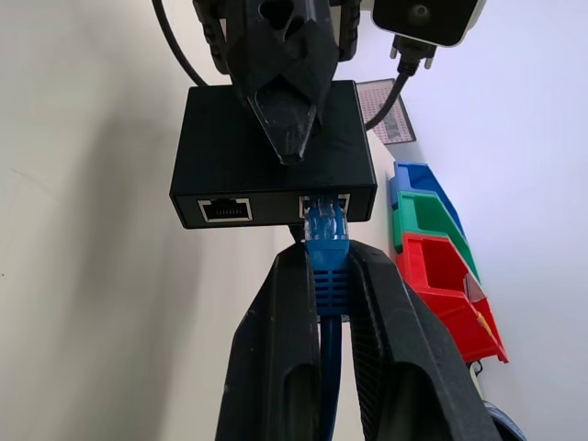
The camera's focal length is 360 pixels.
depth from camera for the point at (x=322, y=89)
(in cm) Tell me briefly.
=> The point at (x=322, y=89) sits 8.6 cm from the camera.
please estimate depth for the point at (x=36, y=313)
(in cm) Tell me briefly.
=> Measured from the camera, the point at (x=36, y=313) is 14.5 cm away.
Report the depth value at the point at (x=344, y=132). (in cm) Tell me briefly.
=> From where the picture was taken, the point at (x=344, y=132) is about 12.2 cm away.
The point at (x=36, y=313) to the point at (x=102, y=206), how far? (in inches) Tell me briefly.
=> Between the point at (x=36, y=313) and the point at (x=102, y=206), the distance is 2.5 in.
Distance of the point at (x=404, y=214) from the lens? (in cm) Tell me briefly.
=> The depth of the point at (x=404, y=214) is 59.7 cm.
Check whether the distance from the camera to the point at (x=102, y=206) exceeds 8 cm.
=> yes
